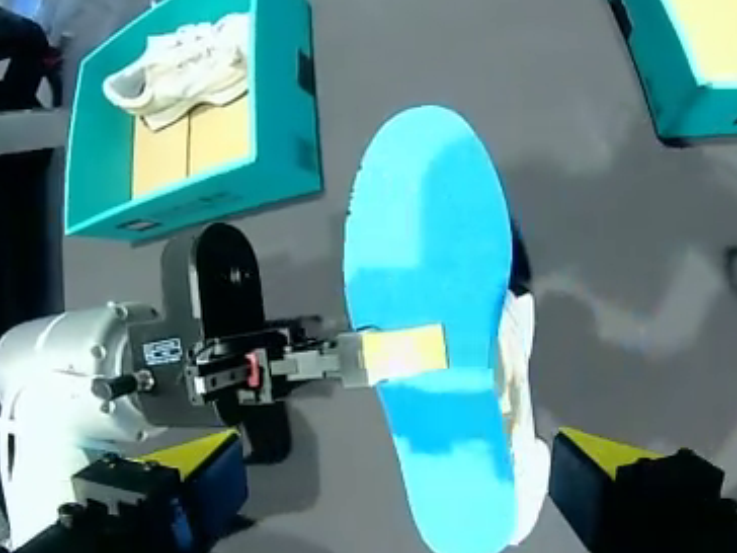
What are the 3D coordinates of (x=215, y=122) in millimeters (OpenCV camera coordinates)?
(-227, -225, 576)

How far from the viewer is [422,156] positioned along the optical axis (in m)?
0.23

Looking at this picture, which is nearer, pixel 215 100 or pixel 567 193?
pixel 567 193

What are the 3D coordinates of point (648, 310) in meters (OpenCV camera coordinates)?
(0.289, 0.035, 0.376)

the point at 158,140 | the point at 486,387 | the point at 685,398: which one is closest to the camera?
the point at 486,387

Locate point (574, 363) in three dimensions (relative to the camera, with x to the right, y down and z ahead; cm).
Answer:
(21.3, 9.1, 40.5)

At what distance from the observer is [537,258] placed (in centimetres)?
42.2

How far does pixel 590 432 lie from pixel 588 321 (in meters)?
0.12

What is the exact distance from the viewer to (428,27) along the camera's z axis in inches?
18.42

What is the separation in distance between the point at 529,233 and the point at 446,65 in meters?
0.22

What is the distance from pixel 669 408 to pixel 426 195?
0.37 metres

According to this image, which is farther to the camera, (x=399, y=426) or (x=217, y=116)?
(x=217, y=116)

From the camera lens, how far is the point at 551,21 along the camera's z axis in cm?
41.2

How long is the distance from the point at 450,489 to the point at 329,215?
0.37 metres

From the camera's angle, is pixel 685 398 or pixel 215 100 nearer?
pixel 685 398

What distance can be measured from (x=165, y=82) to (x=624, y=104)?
0.58 metres

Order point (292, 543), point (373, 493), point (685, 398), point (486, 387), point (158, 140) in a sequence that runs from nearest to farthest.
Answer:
point (486, 387), point (685, 398), point (373, 493), point (292, 543), point (158, 140)

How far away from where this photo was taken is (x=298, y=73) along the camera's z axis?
1.571 feet

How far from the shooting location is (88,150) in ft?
1.82

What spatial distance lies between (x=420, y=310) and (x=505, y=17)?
16.54 inches

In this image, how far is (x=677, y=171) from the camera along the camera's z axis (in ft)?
1.19

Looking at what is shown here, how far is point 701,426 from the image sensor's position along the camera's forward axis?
344mm

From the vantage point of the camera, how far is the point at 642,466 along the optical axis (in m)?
0.07
